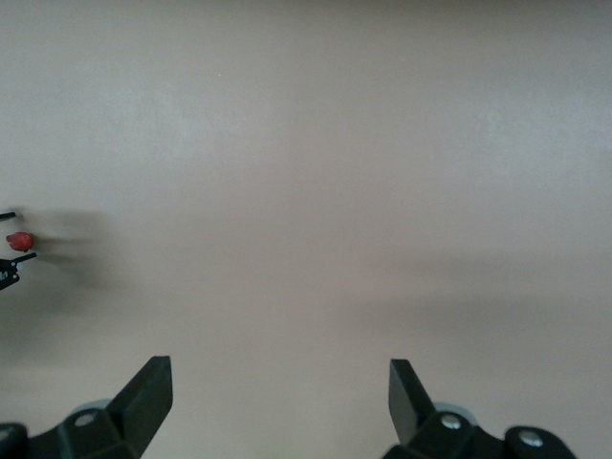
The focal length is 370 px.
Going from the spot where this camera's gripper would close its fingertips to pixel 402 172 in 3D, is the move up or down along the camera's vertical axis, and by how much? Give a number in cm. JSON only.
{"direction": "up", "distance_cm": 14.9}

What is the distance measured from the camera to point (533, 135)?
0.552 m

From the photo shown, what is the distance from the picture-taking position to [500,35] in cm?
53.1

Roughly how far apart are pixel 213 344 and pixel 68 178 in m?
0.354

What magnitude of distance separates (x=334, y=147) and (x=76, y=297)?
0.489 metres

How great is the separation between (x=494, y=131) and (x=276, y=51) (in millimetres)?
347

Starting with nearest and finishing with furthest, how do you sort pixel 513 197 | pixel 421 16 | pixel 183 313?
1. pixel 421 16
2. pixel 513 197
3. pixel 183 313

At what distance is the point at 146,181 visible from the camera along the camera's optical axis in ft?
1.894

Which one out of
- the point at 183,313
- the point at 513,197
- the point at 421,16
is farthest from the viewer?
the point at 183,313

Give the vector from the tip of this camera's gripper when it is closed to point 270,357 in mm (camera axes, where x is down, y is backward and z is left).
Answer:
(152, -456, 53)

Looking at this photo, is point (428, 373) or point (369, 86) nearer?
point (369, 86)

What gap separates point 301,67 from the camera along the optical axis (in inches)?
21.45

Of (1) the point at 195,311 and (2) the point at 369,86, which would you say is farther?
(1) the point at 195,311

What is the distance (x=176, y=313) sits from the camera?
0.611 m

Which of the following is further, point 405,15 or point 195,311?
point 195,311

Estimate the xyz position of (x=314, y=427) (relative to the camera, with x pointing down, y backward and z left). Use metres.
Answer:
(0.343, -0.640, -0.010)

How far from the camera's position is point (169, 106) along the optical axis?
1.831 feet

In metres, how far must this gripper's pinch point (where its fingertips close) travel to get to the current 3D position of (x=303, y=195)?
0.428

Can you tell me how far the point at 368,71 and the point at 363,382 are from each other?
0.499m

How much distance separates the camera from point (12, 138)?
0.571 metres

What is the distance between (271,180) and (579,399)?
0.632 m

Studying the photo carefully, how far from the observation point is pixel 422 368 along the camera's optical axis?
0.617 meters

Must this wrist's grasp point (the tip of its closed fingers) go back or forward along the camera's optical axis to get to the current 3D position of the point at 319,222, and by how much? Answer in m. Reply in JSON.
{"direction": "forward", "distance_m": 0.418}

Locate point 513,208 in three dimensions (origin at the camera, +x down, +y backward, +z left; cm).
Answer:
(-3.4, -57.1, -31.7)

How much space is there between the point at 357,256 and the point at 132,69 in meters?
0.445

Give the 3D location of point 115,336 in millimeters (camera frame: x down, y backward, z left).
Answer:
(178, -620, 326)

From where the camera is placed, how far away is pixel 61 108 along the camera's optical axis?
562 mm
